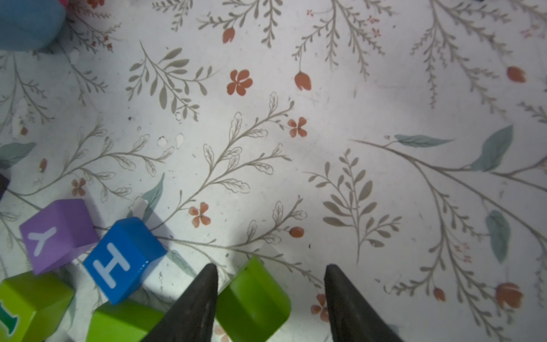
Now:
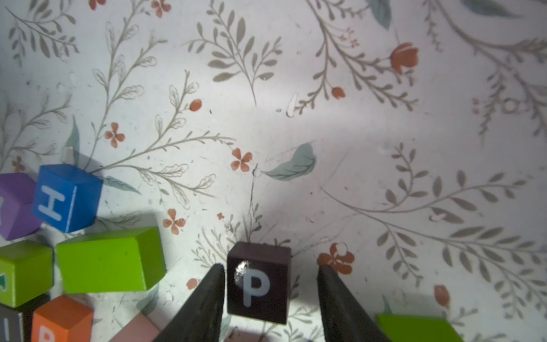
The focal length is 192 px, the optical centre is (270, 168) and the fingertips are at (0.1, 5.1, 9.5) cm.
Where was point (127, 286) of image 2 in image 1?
out of view
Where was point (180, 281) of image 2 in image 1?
out of view
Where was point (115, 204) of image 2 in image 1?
[170, 282]
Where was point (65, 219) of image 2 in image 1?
[118, 289]
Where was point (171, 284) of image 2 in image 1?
out of view
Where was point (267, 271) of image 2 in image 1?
out of view
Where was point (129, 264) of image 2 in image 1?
out of view
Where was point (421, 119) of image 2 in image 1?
out of view
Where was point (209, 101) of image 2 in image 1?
[311, 235]
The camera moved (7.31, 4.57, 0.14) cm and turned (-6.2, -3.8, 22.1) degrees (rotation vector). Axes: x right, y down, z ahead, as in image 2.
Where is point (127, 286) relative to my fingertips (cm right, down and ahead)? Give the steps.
Match in image 1: out of view, so can't triangulate
Depth ≈ 10.7 cm
Right of the camera ≈ -8.0 cm
Down from the camera ≈ 6.2 cm
Offset = (right, down, depth) − fingertips = (-8.0, 6.2, 10.7) − (0.1, 5.1, 9.5) = (-8.1, 1.1, 1.2) cm
Between the fingers? no
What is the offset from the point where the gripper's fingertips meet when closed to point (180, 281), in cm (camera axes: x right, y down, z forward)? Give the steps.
Match in image 1: out of view, so can't triangulate
Depth ≈ 11.7 cm
Right of the camera ≈ -5.5 cm
Down from the camera ≈ 6.5 cm
Offset = (right, down, depth) − fingertips = (-5.5, 6.5, 11.7) − (0.1, 5.1, 9.5) = (-5.6, 1.4, 2.2) cm
Between the fingers? no
